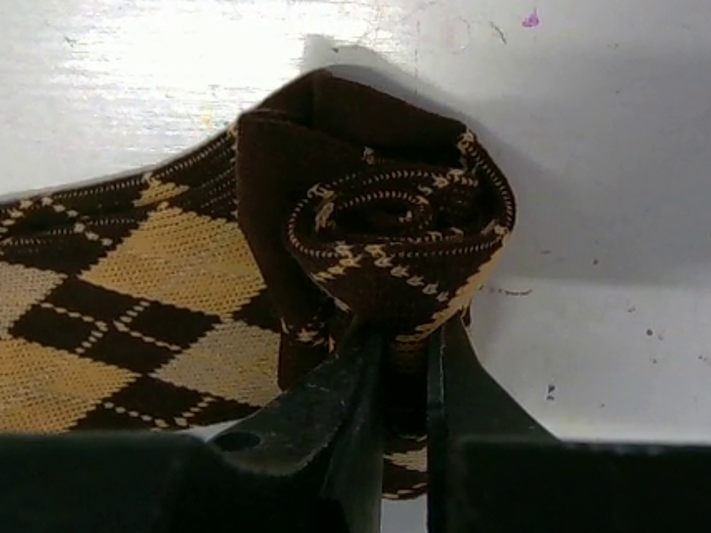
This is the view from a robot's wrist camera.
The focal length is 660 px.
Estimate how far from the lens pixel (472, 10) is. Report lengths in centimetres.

About 12.5 cm.

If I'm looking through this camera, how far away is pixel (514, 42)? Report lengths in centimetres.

I'd estimate 12.7 cm.

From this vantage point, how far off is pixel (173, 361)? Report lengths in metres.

The camera is 0.187 m from pixel (173, 361).

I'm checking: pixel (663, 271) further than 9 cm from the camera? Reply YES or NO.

YES

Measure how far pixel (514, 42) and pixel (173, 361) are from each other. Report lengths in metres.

My estimate is 0.123 m.

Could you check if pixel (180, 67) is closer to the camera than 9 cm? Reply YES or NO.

NO

